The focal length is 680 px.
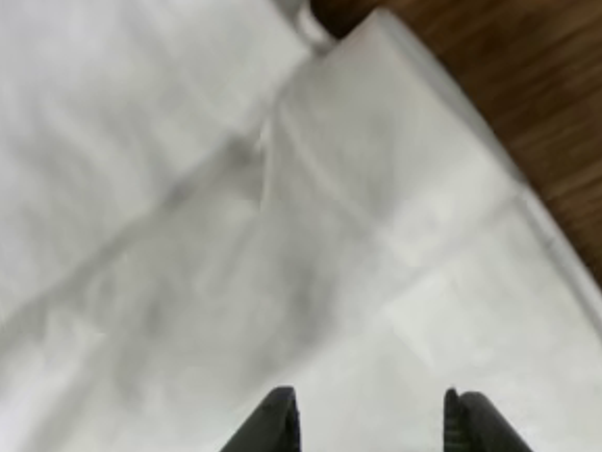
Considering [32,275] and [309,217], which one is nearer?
[309,217]

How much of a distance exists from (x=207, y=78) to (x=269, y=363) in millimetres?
66

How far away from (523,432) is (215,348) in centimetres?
7.2

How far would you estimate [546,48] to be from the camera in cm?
11.6

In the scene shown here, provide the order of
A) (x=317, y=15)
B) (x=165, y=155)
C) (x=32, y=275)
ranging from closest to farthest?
(x=317, y=15), (x=165, y=155), (x=32, y=275)

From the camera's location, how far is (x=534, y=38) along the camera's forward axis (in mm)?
116

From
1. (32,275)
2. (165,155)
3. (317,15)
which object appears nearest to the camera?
(317,15)

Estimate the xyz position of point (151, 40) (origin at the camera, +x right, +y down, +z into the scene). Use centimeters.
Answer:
(-3.1, -3.9, 14.3)

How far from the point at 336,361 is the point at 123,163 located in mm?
65

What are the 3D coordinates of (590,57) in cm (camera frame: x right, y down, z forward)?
(5.2, -3.0, 11.4)

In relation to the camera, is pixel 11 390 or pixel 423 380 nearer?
pixel 423 380

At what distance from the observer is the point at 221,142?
14.5 cm

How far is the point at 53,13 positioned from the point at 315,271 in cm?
7.9

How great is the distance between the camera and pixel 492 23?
118 millimetres

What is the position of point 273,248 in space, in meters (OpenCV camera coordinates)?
(-0.005, 0.005, 0.149)

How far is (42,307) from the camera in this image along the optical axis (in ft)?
0.583

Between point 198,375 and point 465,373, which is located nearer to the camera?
point 465,373

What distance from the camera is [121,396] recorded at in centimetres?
17.9

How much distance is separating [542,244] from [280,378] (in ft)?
0.223

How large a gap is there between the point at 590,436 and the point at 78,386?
0.124 meters

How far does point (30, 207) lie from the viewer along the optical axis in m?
0.168

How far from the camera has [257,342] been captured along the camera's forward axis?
15.9 centimetres

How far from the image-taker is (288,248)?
0.486 feet
